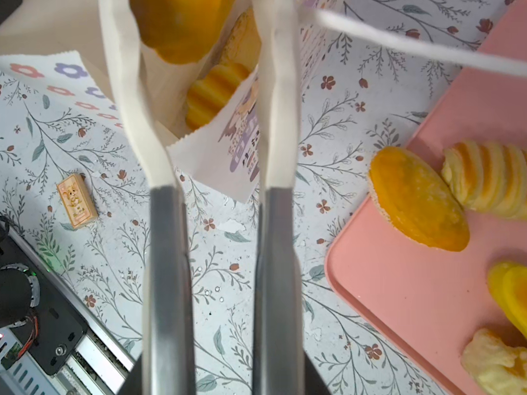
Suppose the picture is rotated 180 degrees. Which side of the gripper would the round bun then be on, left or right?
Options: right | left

left

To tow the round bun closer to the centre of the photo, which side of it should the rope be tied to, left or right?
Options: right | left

left

